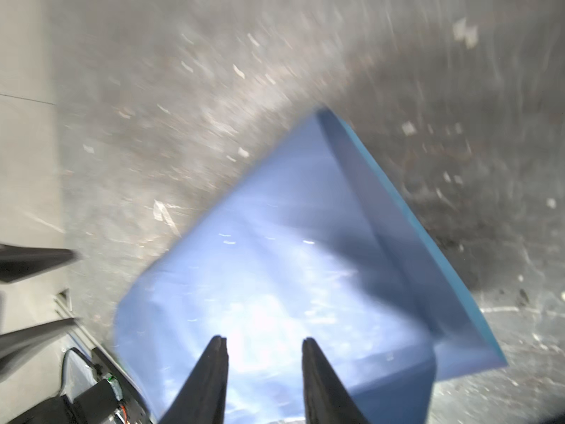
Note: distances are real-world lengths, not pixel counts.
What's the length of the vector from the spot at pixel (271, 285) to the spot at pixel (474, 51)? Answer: 179 mm
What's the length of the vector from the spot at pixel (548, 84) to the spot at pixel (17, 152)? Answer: 762 mm
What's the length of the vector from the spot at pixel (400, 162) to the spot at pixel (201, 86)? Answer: 206 mm
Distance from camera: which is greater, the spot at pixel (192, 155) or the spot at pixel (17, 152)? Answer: The spot at pixel (17, 152)
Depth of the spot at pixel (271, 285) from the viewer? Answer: 159 mm
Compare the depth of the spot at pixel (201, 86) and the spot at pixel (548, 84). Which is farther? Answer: The spot at pixel (201, 86)
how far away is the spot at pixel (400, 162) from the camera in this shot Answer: 172 mm
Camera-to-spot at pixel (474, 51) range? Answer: 147 mm
